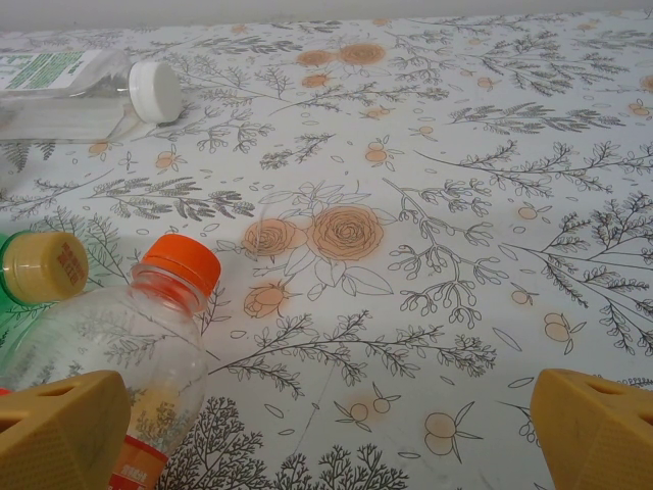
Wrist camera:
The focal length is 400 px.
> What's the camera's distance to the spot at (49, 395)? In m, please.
0.079 m
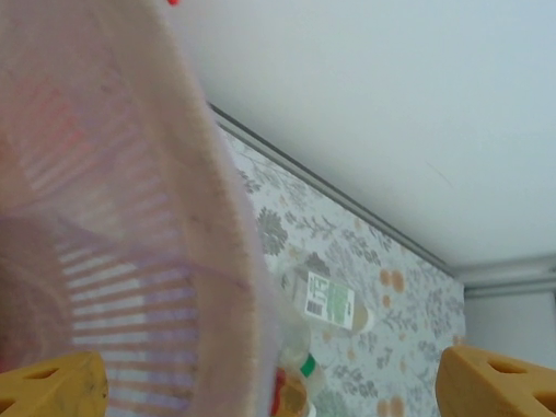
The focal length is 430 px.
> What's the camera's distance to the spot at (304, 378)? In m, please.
0.480 m
